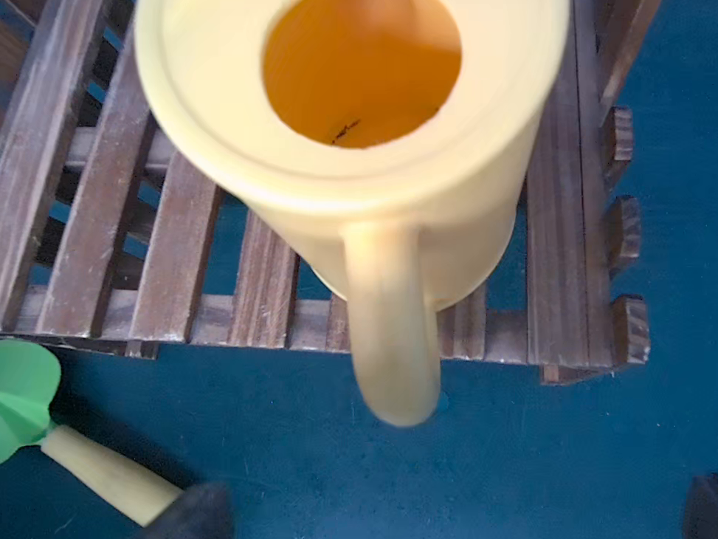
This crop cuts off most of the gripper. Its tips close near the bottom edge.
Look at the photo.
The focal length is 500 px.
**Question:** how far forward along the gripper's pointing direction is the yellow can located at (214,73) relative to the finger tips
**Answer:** 4.0 cm

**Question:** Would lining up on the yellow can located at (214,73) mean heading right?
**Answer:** no

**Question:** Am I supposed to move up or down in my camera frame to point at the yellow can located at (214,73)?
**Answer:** up

